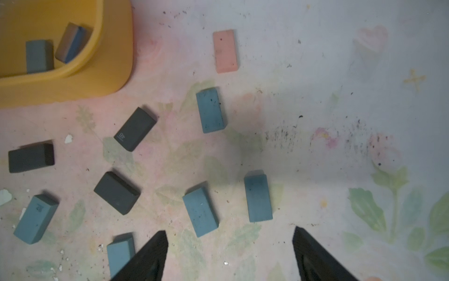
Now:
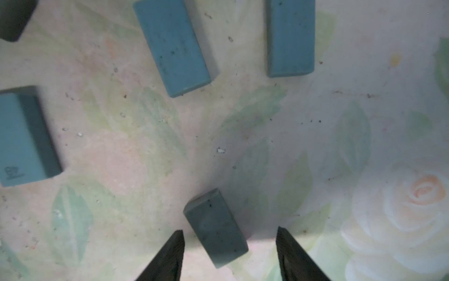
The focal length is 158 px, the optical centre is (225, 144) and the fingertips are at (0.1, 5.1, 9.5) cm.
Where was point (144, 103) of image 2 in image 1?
[184, 238]
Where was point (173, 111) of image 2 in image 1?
[199, 241]
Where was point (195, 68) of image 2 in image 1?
[210, 223]
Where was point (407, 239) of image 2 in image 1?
out of view
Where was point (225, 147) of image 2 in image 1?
[228, 261]
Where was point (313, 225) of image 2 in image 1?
out of view
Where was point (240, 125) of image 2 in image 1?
[236, 247]
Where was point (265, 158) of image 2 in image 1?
[253, 267]
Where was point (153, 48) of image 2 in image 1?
[190, 215]
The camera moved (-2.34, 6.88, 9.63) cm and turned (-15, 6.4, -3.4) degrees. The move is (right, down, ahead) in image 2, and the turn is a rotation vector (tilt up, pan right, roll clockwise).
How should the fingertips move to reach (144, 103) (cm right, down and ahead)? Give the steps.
In image 1: (184, 238)
Lens distortion: small, but non-square pixels can throw off triangulation
Depth by eye: about 9.4 cm
Right of the camera: about -4.9 cm
Down from the camera: about -2.3 cm
From the fingertips = (right, down, depth) - fingertips = (-4.9, -2.3, 9.4) - (0.1, 5.1, 9.5) = (-5.0, -7.4, -0.1) cm
Would closing now pinch that exact spot? no
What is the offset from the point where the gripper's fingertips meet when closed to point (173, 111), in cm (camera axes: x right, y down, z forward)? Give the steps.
In image 1: (199, 241)
Lens distortion: small, but non-square pixels can throw off triangulation
Depth by eye: about 9.6 cm
Right of the camera = (x - centre x) * depth / focal length = (173 - 225) * 9.6 / 158 = -3.2 cm
Down from the camera = (y - centre y) * depth / focal length = (111 - 144) * 9.6 / 158 = -2.0 cm
From the fingertips = (right, down, depth) - fingertips = (-3.2, -2.0, 9.6) - (0.1, 5.1, 9.5) = (-3.3, -7.1, 0.1) cm
Would closing now pinch that exact spot? no
